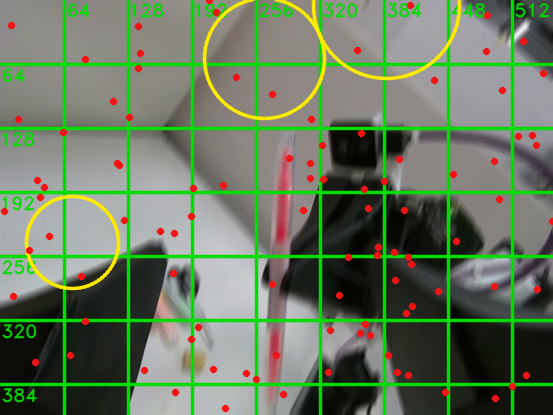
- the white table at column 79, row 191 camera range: 605 mm
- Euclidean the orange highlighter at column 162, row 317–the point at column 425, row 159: 633 mm
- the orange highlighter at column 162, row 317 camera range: 536 mm
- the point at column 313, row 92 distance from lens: 828 mm
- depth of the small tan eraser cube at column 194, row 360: 518 mm
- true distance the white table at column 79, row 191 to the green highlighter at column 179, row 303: 273 mm
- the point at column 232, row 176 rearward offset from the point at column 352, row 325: 130 mm
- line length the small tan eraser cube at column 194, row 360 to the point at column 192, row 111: 701 mm
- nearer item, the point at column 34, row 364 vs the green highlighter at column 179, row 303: The point at column 34, row 364
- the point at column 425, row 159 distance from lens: 761 mm
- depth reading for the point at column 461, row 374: 72 mm
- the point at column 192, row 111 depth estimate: 973 mm
